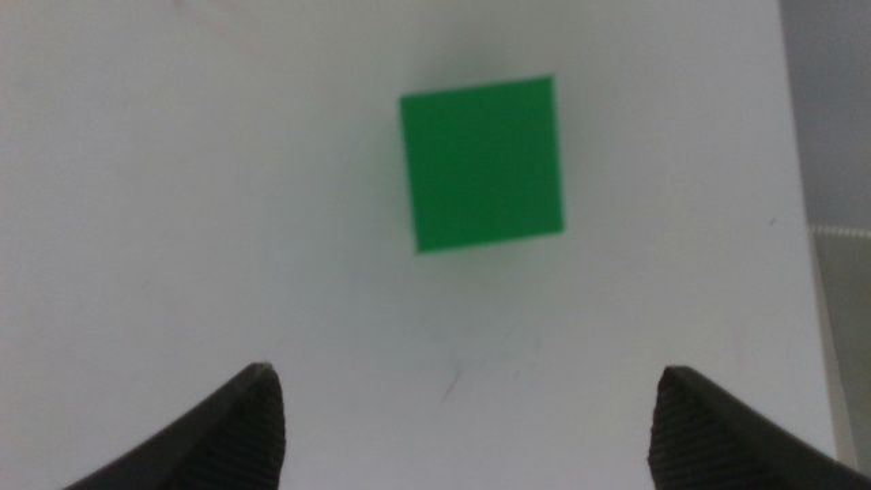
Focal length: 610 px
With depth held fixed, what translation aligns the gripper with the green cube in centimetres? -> right 1; up 3
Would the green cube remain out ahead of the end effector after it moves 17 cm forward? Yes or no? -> no
